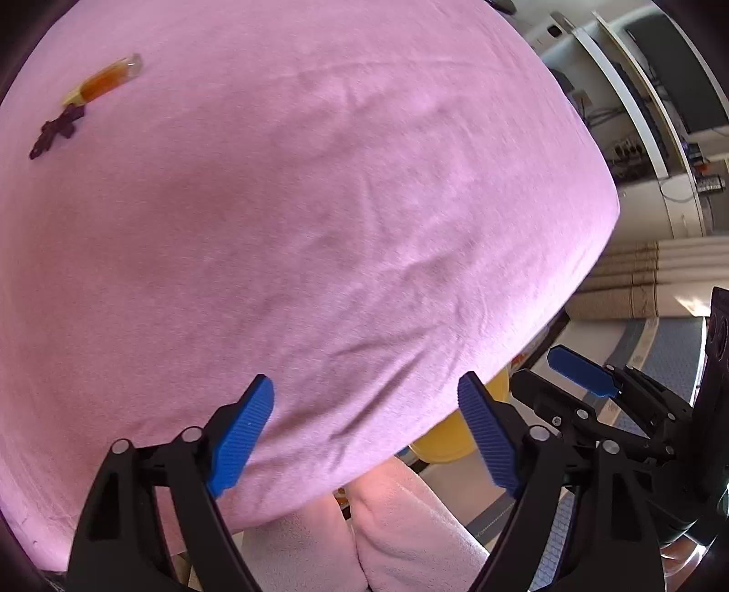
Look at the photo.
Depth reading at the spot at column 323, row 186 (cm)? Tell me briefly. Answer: Depth: 22.0 centimeters.
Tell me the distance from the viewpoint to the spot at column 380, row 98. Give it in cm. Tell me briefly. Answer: 23.0 centimeters, roughly.
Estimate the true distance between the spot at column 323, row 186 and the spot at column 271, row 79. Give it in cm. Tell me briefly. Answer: About 13.9 centimeters, straight-line.
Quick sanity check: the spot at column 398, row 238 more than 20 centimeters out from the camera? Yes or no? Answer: Yes
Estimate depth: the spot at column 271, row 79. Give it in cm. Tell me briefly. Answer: Maybe 20.0 centimeters.
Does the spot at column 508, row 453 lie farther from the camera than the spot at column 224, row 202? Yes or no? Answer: No
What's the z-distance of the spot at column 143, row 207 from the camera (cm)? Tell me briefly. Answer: Roughly 17.6 centimeters.
